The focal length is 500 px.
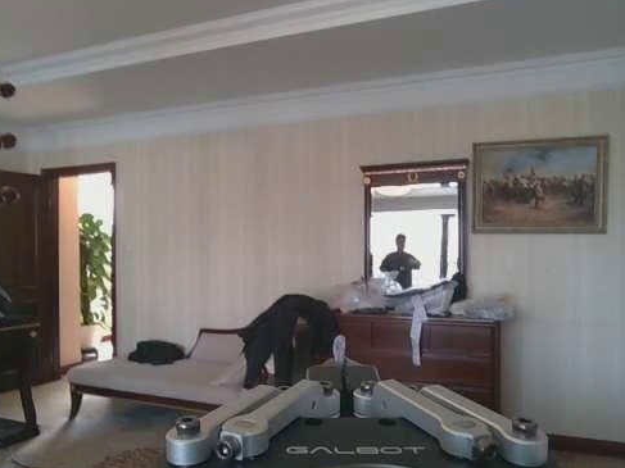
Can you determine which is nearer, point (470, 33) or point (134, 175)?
point (470, 33)

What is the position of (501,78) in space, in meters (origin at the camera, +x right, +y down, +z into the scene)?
(1.269, -1.042, 3.412)

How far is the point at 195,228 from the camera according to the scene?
4317 millimetres

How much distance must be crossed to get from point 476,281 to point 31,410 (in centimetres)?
322.1

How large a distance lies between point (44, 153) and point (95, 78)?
1.909m

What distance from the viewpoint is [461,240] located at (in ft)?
11.230

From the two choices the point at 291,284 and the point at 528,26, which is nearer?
the point at 528,26

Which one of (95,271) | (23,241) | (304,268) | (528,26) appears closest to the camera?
(528,26)

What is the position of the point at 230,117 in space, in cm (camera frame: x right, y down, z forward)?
(-68.0, -96.6, 422.3)

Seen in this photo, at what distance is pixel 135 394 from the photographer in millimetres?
3568

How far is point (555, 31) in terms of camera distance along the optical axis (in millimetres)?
2877

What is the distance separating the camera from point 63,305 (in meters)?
5.149

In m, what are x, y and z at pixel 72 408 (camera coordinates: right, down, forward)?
(-1.863, 1.358, 3.818)

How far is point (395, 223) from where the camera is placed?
3597 mm

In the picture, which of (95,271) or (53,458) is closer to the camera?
(53,458)

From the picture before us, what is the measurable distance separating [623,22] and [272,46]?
195.7 centimetres

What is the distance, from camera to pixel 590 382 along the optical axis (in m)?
3.128

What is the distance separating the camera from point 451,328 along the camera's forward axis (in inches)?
117.52

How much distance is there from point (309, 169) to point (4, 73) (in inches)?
91.70

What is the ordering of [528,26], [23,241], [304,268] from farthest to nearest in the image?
1. [23,241]
2. [304,268]
3. [528,26]

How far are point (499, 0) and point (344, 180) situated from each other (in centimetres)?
164.1

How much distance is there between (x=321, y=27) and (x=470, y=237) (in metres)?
1.680

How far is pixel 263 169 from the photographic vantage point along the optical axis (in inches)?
160.77
